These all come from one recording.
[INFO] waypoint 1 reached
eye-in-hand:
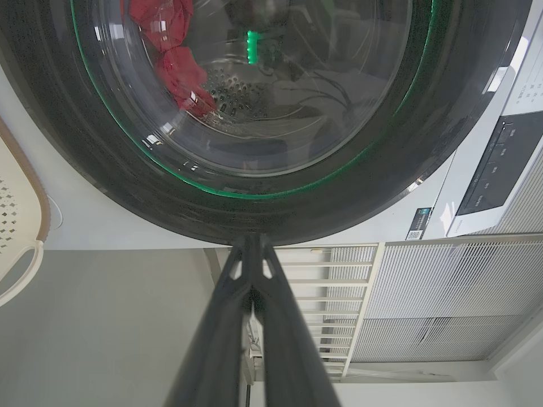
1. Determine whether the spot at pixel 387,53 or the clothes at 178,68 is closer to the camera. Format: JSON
{"value": "spot at pixel 387,53"}
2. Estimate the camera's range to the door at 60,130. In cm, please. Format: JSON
{"value_cm": 29.6}
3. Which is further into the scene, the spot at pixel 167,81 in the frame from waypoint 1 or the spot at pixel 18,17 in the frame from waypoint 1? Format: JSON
{"value": "spot at pixel 167,81 in the frame from waypoint 1"}
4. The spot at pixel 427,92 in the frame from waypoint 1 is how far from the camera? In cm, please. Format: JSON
{"value_cm": 29.4}
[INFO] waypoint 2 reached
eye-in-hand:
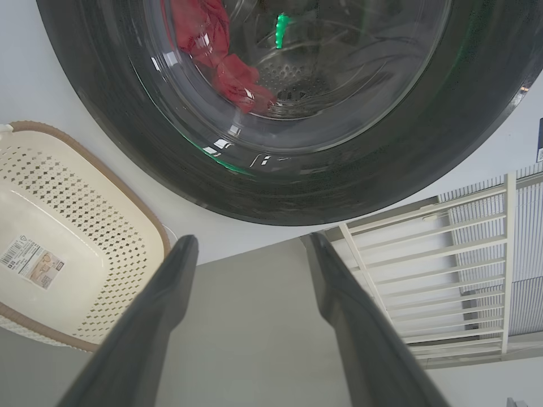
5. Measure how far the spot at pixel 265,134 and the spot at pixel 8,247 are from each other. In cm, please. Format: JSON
{"value_cm": 41.7}
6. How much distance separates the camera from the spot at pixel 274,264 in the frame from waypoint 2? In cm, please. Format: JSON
{"value_cm": 127.2}
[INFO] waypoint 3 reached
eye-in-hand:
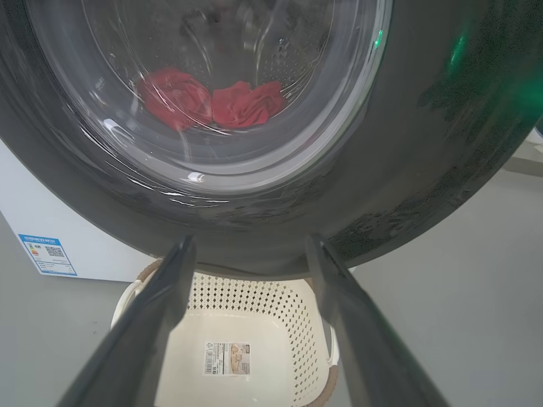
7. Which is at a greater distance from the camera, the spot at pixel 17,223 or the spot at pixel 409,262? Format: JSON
{"value": "spot at pixel 409,262"}
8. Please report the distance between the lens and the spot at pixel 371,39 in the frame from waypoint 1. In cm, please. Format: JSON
{"value_cm": 30.8}
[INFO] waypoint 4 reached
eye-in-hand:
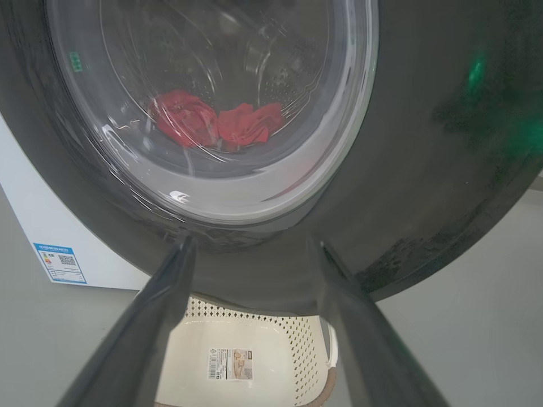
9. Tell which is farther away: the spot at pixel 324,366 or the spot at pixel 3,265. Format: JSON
{"value": "spot at pixel 3,265"}
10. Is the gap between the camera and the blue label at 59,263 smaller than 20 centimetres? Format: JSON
{"value": false}
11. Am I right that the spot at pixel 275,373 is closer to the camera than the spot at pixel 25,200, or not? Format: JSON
{"value": false}
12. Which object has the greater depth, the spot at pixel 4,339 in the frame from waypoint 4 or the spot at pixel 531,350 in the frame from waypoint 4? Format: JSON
{"value": "spot at pixel 531,350 in the frame from waypoint 4"}
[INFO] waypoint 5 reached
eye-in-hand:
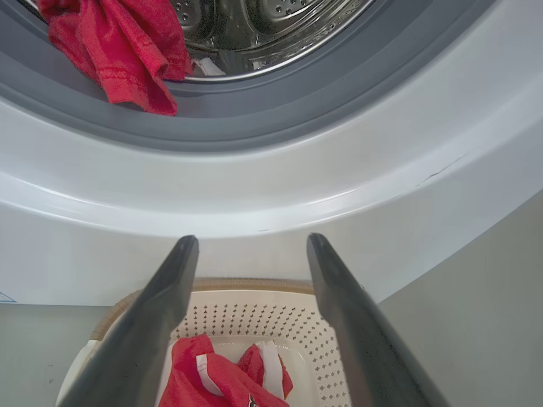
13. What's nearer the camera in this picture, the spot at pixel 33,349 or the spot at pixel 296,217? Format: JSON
{"value": "spot at pixel 296,217"}
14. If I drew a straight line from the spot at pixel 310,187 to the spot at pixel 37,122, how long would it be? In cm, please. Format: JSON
{"value_cm": 21.6}
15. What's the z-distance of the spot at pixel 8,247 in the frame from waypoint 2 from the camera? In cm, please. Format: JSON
{"value_cm": 36.7}
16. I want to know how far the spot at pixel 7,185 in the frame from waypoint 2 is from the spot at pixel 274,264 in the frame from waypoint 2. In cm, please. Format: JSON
{"value_cm": 103.1}
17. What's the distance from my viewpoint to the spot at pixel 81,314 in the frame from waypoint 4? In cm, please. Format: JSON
{"value_cm": 48.8}
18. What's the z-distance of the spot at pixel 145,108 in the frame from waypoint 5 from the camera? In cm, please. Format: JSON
{"value_cm": 18.4}
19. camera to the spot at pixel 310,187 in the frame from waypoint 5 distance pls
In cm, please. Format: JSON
{"value_cm": 23.7}
